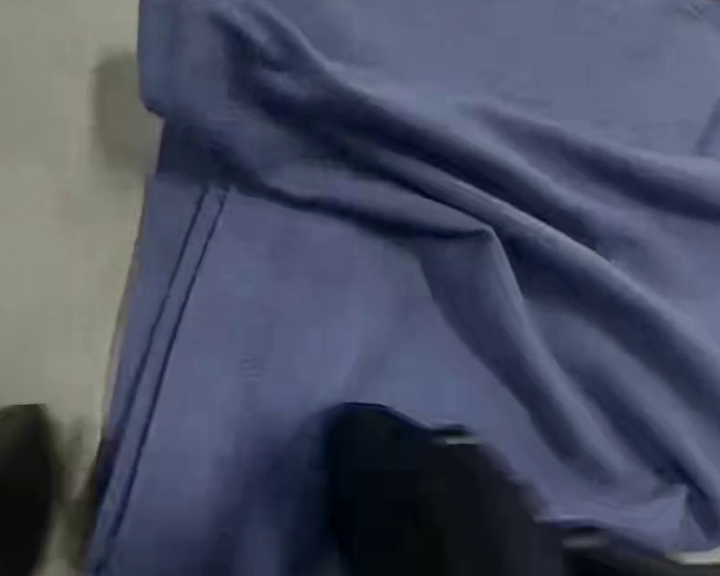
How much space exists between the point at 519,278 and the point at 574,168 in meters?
0.065

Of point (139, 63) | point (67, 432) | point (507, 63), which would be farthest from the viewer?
point (507, 63)

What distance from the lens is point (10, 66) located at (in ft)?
0.380

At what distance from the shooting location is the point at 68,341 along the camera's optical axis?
10.3 centimetres

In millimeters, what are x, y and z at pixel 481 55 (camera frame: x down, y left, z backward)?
(-96, -58, -210)

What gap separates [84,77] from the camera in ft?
0.407

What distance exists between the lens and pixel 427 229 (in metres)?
0.144

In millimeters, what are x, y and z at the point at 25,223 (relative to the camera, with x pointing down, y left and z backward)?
(-13, 80, -106)

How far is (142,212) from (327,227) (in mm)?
48

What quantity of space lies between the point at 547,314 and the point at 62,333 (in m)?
0.134

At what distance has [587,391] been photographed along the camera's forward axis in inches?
6.32

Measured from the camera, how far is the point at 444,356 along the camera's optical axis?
0.159 meters

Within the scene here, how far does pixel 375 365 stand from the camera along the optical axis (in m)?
0.146

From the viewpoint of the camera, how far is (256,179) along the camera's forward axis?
133 mm

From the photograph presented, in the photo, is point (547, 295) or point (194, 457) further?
point (547, 295)

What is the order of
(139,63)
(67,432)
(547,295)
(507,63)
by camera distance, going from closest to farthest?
(67,432), (139,63), (547,295), (507,63)

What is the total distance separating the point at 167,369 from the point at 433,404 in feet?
0.260

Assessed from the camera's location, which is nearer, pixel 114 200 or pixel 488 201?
pixel 114 200

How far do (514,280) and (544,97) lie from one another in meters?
0.105

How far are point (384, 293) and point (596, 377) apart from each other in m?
0.080

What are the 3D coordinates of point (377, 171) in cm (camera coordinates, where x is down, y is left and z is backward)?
(-3.2, -0.6, -14.3)

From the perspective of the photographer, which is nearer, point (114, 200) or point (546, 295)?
point (114, 200)

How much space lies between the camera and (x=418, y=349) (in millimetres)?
156
